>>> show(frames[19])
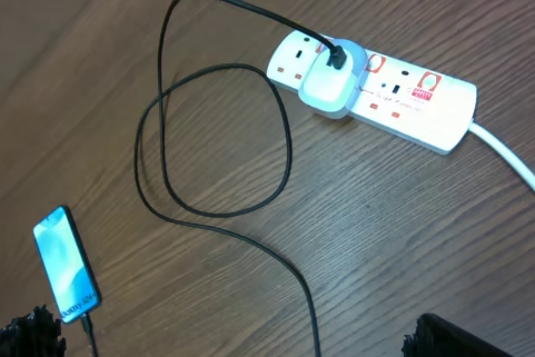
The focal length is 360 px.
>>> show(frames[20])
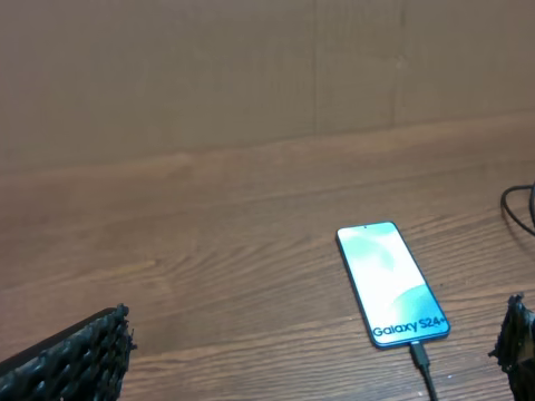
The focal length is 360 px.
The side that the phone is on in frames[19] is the left.
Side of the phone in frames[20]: right.
